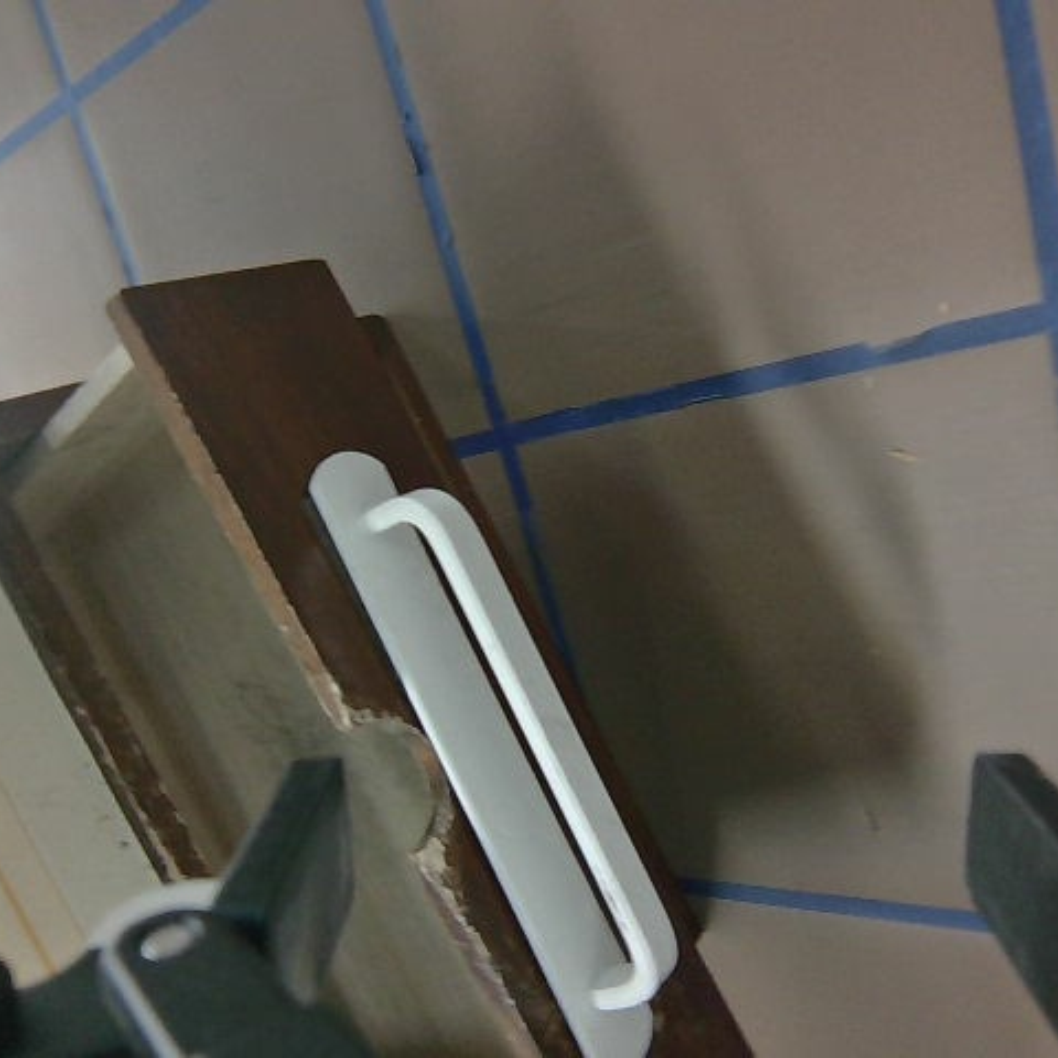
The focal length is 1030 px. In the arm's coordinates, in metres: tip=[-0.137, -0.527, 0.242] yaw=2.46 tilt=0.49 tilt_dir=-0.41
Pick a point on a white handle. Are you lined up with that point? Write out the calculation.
White handle: pixel (371, 519)
Where the gripper would land: (942, 434)
Offset right in the picture ≈ -0.134 m
Offset up in the picture ≈ -0.007 m
Picture right, in the arm's axes = (cos(yaw), sin(yaw)) = (cos(2.46), sin(2.46)) = (-0.777, 0.630)
Picture up, in the arm's axes = (-sin(yaw), cos(yaw)) = (-0.630, -0.777)
Move = offset right · picture right + offset up · picture up = -0.134 · (-0.777, 0.630) + (-0.007) · (-0.630, -0.777) = (0.109, -0.079) m
Target = tip + move = (-0.137, -0.527) + (0.109, -0.079) = (-0.028, -0.606) m
Length of the move = √(0.109² + (-0.079)²) = 0.135 m
Lined up (within 0.02 m)? 0.135 ≥ 0.02, so no
